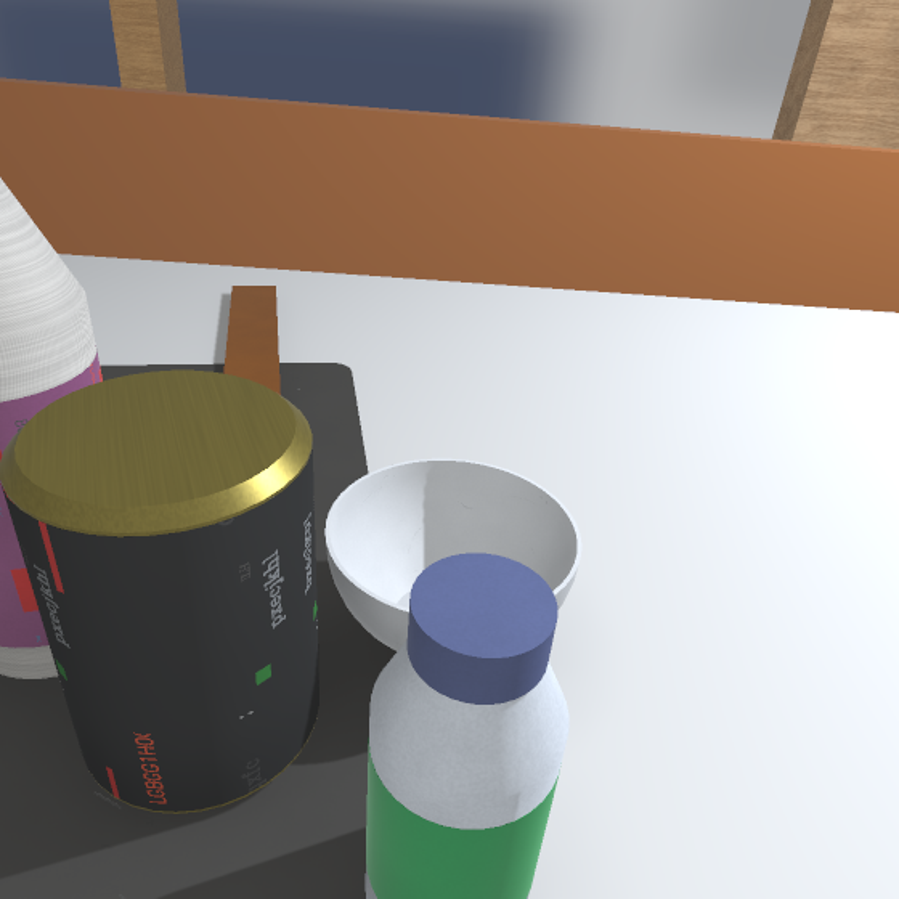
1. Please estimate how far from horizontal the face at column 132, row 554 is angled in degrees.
90
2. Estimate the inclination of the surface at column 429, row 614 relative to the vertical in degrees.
90
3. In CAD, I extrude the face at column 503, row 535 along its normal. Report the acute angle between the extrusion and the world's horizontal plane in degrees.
30
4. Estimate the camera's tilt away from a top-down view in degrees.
58
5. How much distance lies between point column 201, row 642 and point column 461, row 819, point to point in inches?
2.9
